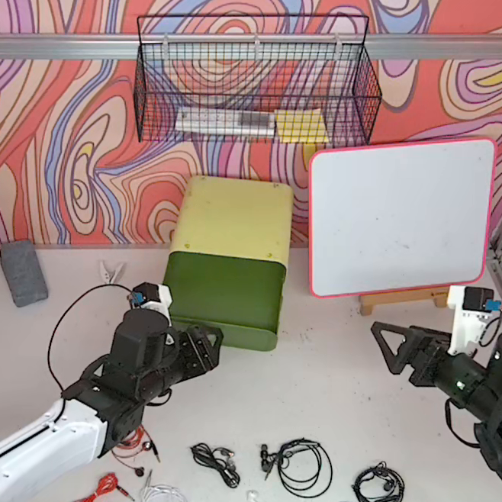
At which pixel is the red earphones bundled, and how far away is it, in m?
(108, 482), 0.884 m
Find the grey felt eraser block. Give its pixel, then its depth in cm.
(20, 260), 116.6 cm
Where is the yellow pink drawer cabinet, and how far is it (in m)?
(223, 215), 0.973 m
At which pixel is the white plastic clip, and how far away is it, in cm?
(108, 278), 114.4 cm
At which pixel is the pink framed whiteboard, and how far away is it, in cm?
(394, 217), 102.7 cm
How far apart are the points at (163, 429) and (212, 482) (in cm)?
12.1
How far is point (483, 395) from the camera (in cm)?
67.7
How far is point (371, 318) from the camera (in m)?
1.103
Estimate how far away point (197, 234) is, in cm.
94.5
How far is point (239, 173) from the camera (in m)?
1.132
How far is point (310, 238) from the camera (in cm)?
102.6
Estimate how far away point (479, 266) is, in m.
1.088
